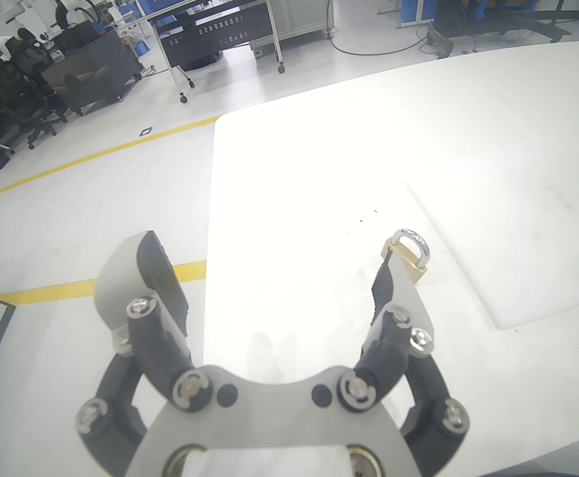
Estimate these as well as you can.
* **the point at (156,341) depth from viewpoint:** 6.8 centimetres
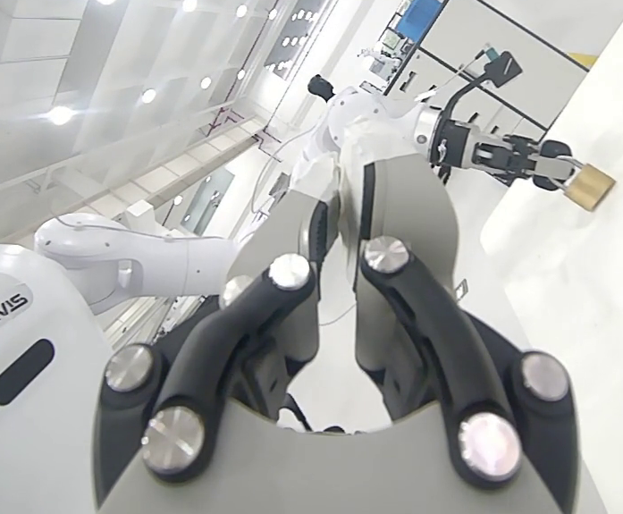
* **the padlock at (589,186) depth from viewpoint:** 46.3 centimetres
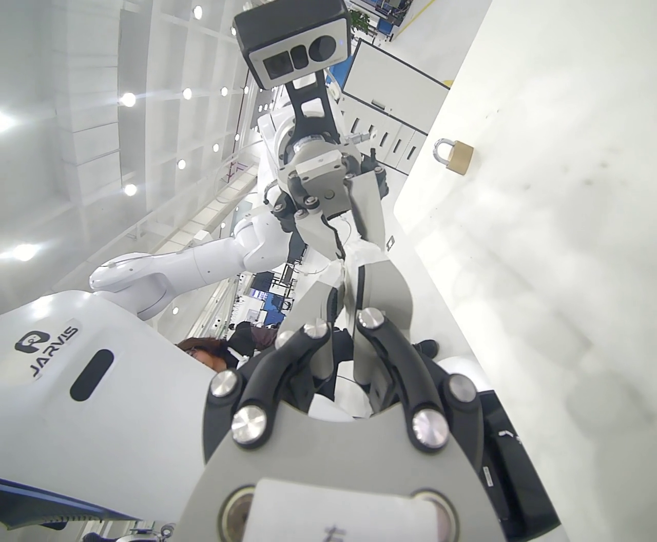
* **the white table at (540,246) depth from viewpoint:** 22.7 centimetres
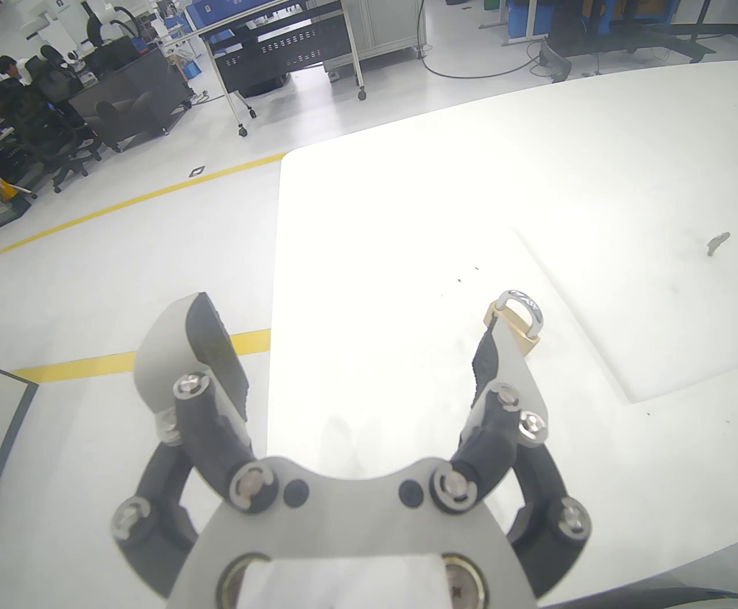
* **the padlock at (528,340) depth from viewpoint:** 20.9 centimetres
